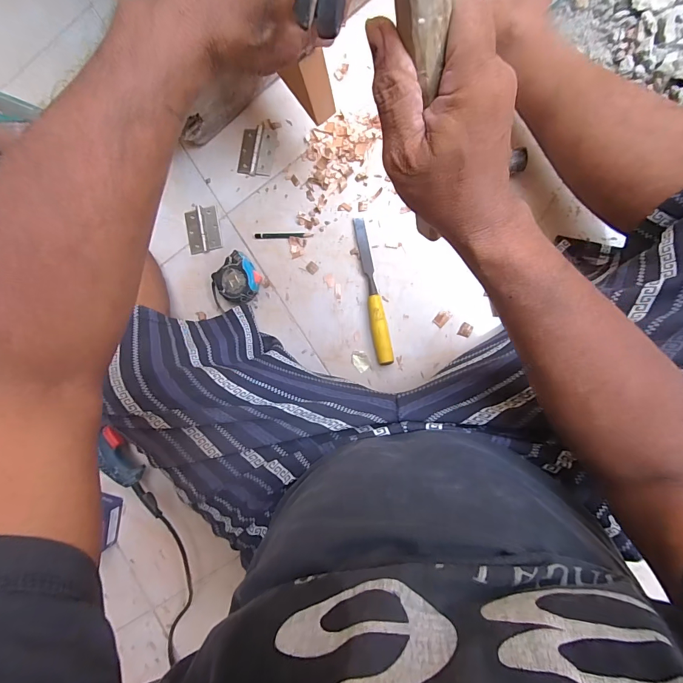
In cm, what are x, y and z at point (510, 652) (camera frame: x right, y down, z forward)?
(8.5, 15.7, 18.1)

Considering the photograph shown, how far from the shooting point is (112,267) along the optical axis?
0.724ft

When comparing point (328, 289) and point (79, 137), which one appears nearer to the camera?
point (79, 137)

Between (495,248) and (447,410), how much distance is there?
215 mm

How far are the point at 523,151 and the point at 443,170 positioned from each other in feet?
1.265

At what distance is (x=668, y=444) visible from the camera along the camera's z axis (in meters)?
0.238

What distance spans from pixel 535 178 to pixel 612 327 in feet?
1.214

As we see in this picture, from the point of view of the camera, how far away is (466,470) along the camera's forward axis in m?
0.300

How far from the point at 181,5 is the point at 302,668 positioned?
376mm

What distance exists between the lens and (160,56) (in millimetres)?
209

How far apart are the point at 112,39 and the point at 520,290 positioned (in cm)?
29.2

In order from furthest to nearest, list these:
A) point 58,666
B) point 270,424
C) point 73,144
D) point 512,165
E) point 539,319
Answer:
point 512,165 > point 270,424 > point 539,319 > point 73,144 > point 58,666

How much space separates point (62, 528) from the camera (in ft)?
0.591

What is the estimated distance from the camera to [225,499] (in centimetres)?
43.4

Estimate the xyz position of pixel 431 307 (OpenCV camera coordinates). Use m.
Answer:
(0.141, -0.054, 0.562)

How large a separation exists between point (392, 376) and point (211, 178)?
460mm

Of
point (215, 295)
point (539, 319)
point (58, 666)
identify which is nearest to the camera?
point (58, 666)

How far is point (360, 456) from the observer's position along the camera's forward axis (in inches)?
13.32

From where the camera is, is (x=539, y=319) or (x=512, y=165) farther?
(x=512, y=165)

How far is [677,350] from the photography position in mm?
332

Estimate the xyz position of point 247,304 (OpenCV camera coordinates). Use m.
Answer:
(-0.156, -0.062, 0.598)

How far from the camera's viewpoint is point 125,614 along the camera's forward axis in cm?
63.9

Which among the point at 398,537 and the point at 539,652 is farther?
the point at 398,537
